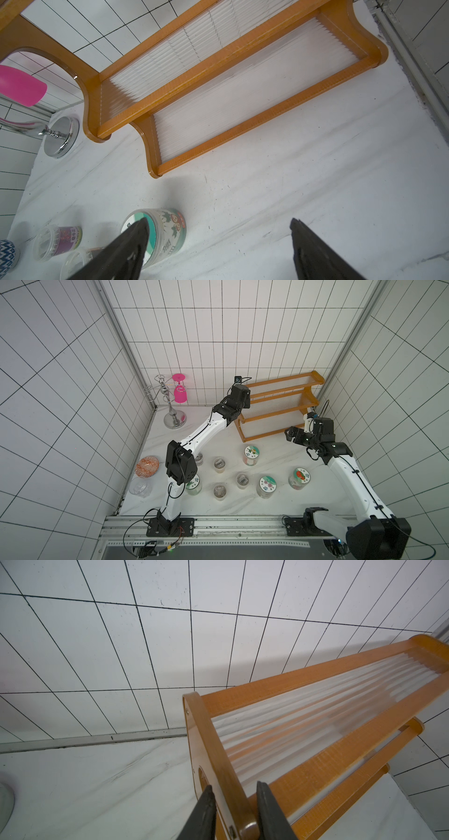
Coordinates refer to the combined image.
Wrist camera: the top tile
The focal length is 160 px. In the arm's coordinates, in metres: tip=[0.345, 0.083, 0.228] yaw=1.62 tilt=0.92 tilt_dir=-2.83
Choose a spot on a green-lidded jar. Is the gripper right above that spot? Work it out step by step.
Green-lidded jar: pixel (170, 230)
Where the gripper would land: (258, 219)
Error right in the image ≈ -0.147 m
Error up in the image ≈ -0.017 m
Image right, in the arm's axes = (cos(yaw), sin(yaw)) = (cos(1.62), sin(1.62)) = (-0.049, 0.999)
Image up, in the arm's axes = (-sin(yaw), cos(yaw)) = (-0.999, -0.049)
Move = error right * image right + error up * image up = -0.147 * (-0.049, 0.999) + (-0.017) * (-0.999, -0.049) = (0.024, -0.146) m
New position = tip + move = (0.345, 0.083) + (0.024, -0.146) = (0.369, -0.063) m
Length of the move = sqrt(0.024^2 + (-0.146)^2) = 0.148 m
Lined up (within 0.02 m)? 0.148 >= 0.02, so no
